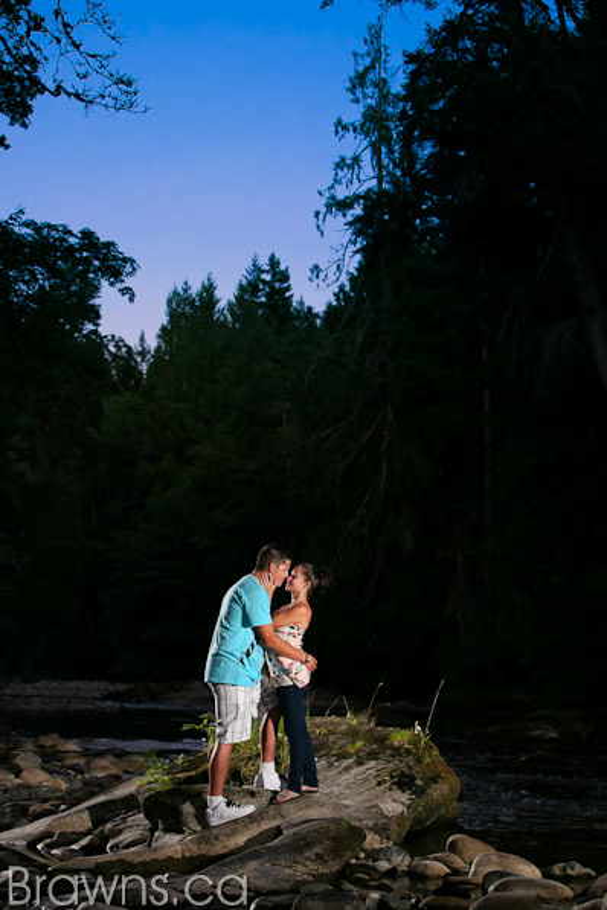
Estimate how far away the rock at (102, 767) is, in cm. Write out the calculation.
Endpoints: (86, 773), (122, 772)
Real size ≈ 38.3 cm
Apparent size = √((122 − 86)² + (773 − 772)²) = 36 px
Focal length ≈ 1060 px
Distance from the camera = focal length × real size ÷ apparent size = 1060 × 38.3 ÷ 36 = 1127.7 cm
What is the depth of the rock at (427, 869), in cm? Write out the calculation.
Endpoints: (409, 869), (450, 872)
Real size ≈ 23.7 cm
Apparent size = √((450 − 409)² + (872 − 869)²) = 41 px
Distance from the camera = focal length × real size ÷ apparent size = 1060 × 23.7 ÷ 41 = 612.7 cm
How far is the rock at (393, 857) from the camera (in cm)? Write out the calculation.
Endpoints: (370, 858), (411, 859)
Real size ≈ 23.6 cm
Apparent size = √((411 − 370)² + (859 − 858)²) = 41 px
Distance from the camera = focal length × real size ÷ apparent size = 1060 × 23.6 ÷ 41 = 610.1 cm
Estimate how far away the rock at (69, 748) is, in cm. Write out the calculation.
Endpoints: (56, 748), (82, 749)
Real size ≈ 34.3 cm
Apparent size = √((82 − 56)² + (749 − 748)²) = 26 px
Distance from the camera = focal length × real size ÷ apparent size = 1060 × 34.3 ÷ 26 = 1398.4 cm
